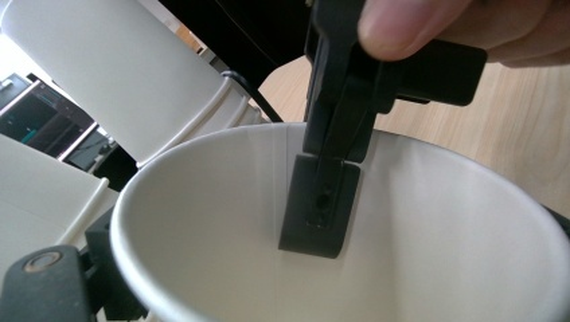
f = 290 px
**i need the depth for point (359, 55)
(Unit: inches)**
It's about 2.7 in away.

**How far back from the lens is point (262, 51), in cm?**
Close to 142.8 cm.

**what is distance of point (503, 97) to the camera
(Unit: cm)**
It's about 20.4 cm away.

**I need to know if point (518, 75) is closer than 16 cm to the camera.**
nope

